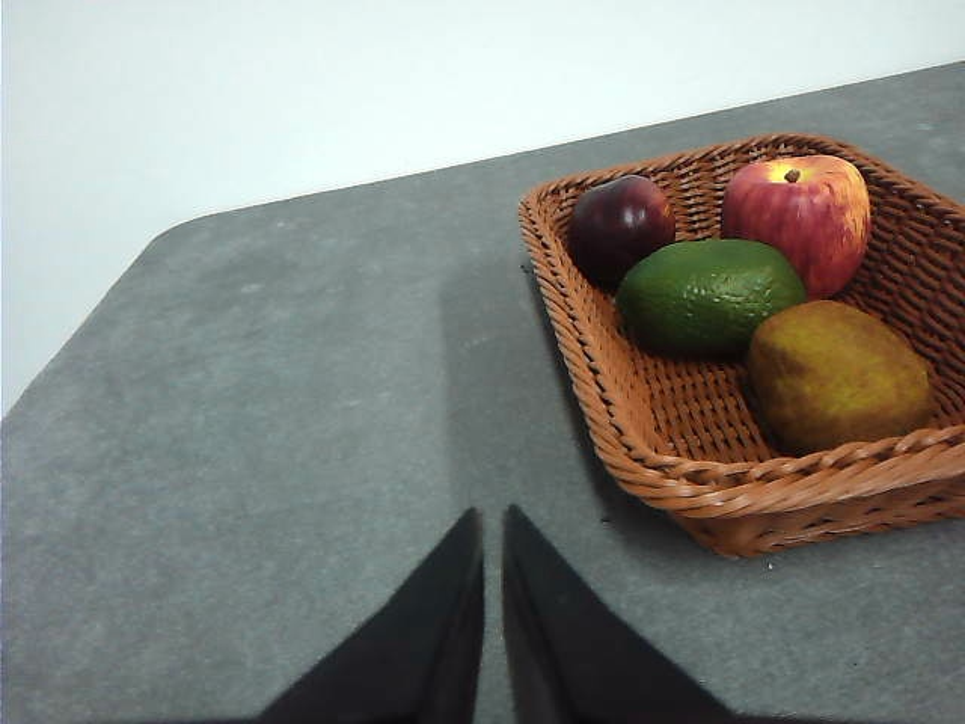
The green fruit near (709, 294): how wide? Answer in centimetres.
The width of the green fruit near (709, 294) is 5.6cm.
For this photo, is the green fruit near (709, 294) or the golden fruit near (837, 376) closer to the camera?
Weighing the green fruit near (709, 294) against the golden fruit near (837, 376) for camera distance, the nearer is the golden fruit.
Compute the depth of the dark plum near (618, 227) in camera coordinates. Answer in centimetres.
The distance from the camera to the dark plum near (618, 227) is 37.9cm.
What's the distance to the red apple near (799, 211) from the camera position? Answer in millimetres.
From where the picture was taken, the red apple near (799, 211) is about 326mm away.
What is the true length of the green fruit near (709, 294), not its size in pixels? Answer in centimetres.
The longest measurement of the green fruit near (709, 294) is around 8.7cm.
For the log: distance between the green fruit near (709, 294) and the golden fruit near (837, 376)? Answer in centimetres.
The golden fruit near (837, 376) lies at a distance from the green fruit near (709, 294) of about 7.5cm.
